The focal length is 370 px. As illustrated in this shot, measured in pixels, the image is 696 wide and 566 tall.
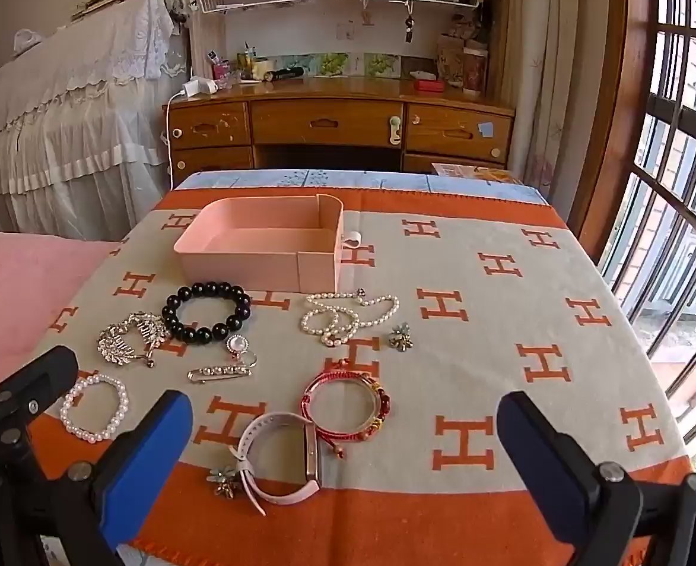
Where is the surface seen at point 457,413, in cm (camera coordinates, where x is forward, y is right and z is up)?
(25.6, 8.4, -9.9)

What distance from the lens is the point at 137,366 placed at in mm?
287

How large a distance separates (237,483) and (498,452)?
0.184 meters

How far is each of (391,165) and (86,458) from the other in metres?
1.133

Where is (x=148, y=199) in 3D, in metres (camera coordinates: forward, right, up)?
(1.224, -0.767, 0.323)

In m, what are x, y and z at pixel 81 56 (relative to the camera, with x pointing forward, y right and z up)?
(0.988, -1.115, 0.957)

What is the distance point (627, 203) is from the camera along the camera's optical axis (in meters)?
0.736

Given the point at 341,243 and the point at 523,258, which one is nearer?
the point at 341,243

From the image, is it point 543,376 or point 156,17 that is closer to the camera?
point 543,376

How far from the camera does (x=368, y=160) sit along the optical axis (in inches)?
45.26

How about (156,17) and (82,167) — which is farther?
(82,167)

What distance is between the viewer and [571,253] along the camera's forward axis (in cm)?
43.0

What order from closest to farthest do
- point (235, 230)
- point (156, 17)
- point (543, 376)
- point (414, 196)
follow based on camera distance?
1. point (543, 376)
2. point (235, 230)
3. point (414, 196)
4. point (156, 17)

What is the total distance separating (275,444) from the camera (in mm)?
237

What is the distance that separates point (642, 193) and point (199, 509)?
1.047 metres

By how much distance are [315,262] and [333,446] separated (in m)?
0.172

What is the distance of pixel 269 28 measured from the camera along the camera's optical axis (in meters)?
1.293

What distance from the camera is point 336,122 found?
1.054 meters

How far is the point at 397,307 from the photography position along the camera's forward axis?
35.0cm

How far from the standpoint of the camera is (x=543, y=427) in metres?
0.082

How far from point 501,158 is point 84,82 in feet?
5.247

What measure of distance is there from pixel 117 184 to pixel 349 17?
1.170 metres

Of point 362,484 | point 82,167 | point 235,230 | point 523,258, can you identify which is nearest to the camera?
point 362,484
